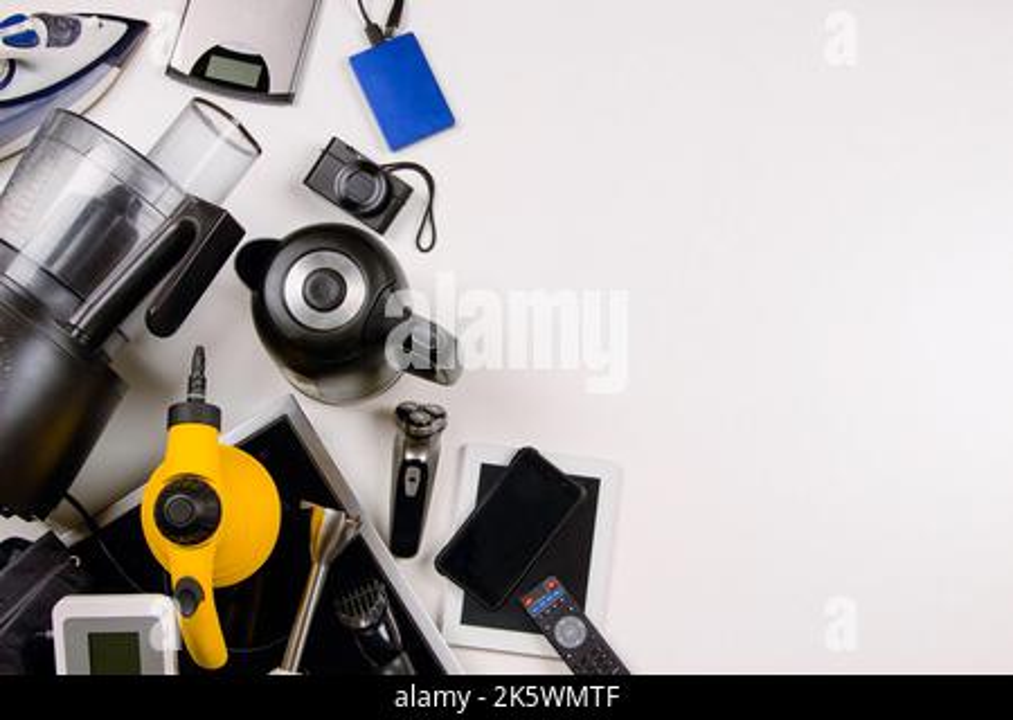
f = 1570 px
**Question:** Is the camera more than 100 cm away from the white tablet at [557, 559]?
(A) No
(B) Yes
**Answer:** (B) Yes

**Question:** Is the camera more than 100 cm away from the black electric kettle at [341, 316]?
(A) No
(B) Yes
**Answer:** (B) Yes

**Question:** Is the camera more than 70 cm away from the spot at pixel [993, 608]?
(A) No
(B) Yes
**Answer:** (B) Yes

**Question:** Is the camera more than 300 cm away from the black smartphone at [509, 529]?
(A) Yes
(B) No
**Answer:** (B) No

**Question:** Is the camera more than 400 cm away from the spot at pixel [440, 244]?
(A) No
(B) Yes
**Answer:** (A) No

